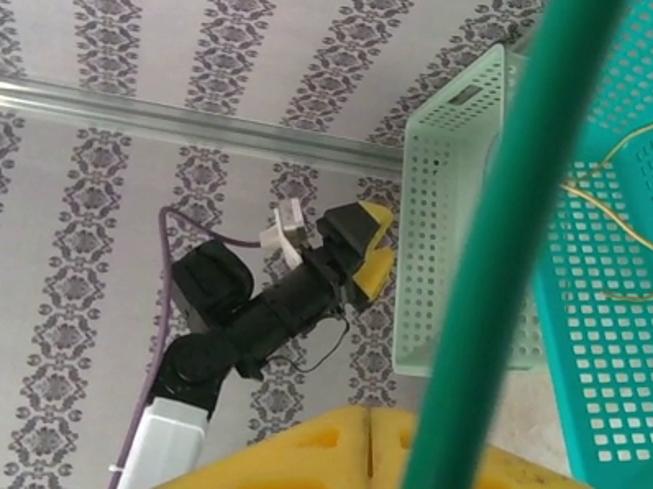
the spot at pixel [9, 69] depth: 82.7cm.
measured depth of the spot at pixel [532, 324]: 59.9cm.
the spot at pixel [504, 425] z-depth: 70.4cm.
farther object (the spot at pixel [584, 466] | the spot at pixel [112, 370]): The spot at pixel [112, 370].
